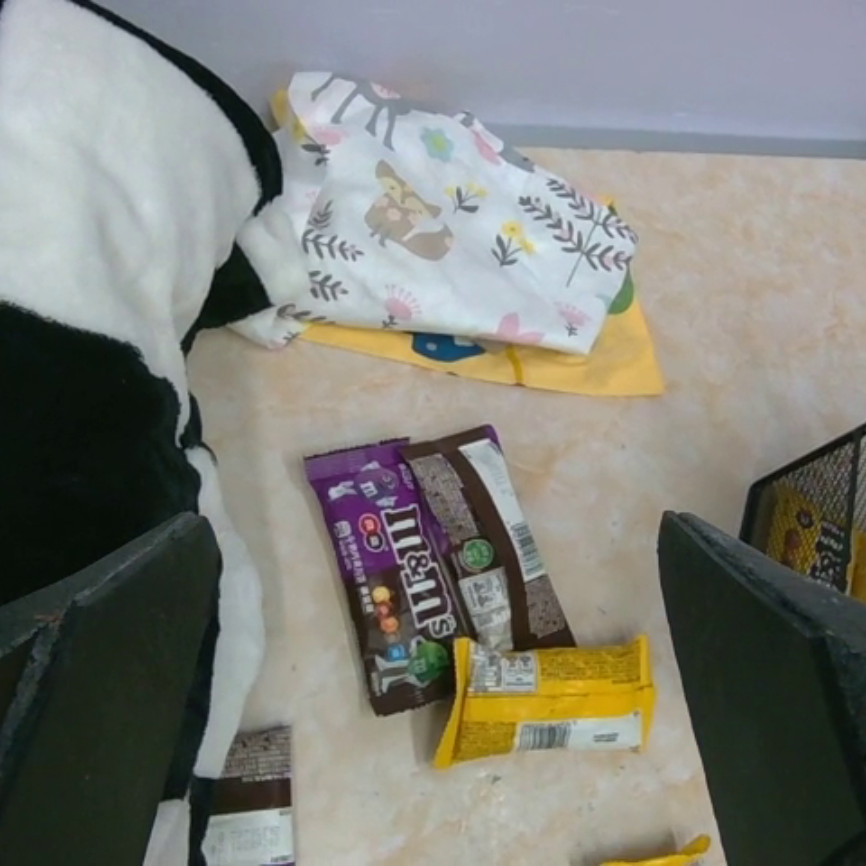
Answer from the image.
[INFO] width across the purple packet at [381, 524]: 5.4 cm
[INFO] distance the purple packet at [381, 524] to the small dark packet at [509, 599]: 8.0 cm
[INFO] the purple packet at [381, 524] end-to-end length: 13.9 cm
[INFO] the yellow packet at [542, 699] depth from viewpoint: 39.3 cm
